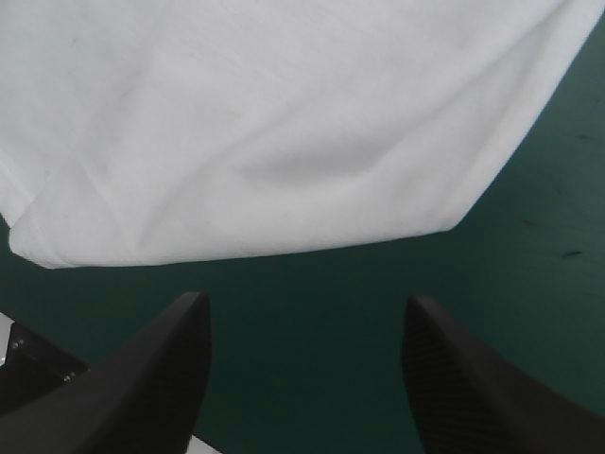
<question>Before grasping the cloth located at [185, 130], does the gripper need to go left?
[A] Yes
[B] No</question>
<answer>A</answer>
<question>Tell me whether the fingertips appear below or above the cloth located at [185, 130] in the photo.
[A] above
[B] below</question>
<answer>B</answer>
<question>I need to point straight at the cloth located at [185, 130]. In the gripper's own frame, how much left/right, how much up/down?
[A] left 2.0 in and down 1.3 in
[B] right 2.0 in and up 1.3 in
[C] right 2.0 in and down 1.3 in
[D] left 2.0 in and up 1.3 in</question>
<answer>D</answer>
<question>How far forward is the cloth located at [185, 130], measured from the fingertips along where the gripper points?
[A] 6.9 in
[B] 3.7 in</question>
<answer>B</answer>
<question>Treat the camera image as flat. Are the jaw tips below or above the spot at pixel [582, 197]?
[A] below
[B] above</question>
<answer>A</answer>
